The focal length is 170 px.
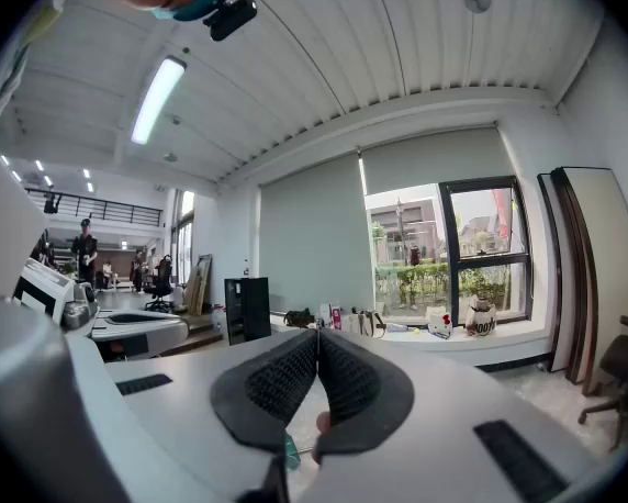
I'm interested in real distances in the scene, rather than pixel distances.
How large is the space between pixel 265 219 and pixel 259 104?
1.551m

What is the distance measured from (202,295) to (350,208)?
315.7cm

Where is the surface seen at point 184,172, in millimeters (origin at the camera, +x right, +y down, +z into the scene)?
(-2162, -1291, 2221)

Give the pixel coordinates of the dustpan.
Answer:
(289,451)

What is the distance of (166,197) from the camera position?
13.519 ft

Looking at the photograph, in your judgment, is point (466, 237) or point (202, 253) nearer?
point (466, 237)

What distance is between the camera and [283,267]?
7.593 ft

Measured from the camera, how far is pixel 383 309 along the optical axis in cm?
177.3

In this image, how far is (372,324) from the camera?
5.238 feet

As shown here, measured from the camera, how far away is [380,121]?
1462 mm

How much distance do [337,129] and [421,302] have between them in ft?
7.058

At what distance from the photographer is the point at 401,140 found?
154.0 cm

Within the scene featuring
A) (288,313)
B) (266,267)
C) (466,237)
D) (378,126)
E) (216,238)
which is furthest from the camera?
(216,238)

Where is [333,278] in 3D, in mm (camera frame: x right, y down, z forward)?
(231, 326, 1979)

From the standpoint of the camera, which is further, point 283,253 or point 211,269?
point 211,269

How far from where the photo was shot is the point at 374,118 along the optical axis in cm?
141.4

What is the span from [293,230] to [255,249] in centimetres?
73.8

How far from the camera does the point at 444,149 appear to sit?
1.319m
